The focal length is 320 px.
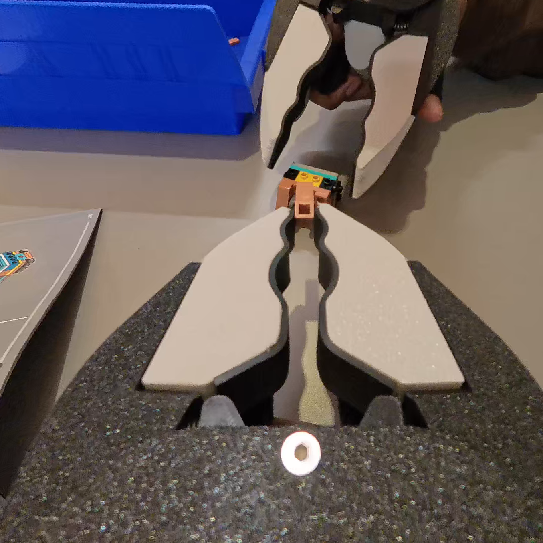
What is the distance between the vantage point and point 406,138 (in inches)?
10.08

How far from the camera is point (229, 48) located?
199mm

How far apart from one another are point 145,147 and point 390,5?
8.48 inches

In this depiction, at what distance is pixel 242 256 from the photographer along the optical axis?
0.10m

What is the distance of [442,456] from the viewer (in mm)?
51

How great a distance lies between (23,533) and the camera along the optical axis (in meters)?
0.05

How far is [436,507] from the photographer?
0.152ft

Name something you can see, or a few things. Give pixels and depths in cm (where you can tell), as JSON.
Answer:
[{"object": "small brown-orange brick", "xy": [303, 210], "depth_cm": 13.5}, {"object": "model", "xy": [311, 181]}, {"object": "grey table", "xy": [502, 265], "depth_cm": 19.0}]

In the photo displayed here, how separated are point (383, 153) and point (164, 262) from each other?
152mm

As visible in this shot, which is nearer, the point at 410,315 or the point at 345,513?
the point at 345,513

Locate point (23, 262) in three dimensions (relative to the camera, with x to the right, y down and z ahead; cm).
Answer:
(-15.0, -0.9, 21.6)

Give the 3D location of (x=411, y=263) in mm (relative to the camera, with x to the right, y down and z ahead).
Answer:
(41, -3, 91)

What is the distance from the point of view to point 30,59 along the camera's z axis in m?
0.23

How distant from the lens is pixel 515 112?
259mm

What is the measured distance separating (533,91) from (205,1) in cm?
36.2

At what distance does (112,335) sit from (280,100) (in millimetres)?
159
